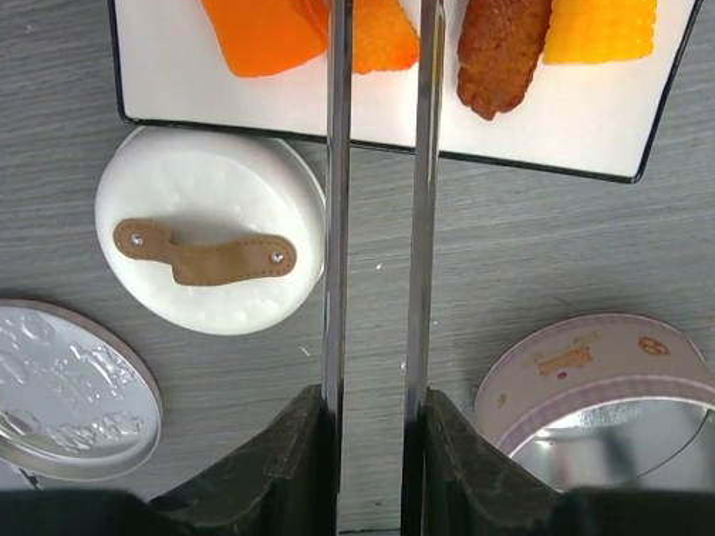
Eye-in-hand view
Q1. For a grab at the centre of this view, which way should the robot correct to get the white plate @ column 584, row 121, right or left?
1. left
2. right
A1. 2.

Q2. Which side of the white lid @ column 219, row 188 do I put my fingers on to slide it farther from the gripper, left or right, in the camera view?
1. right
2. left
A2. 1.

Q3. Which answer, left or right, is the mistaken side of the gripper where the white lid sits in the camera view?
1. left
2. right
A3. 2.

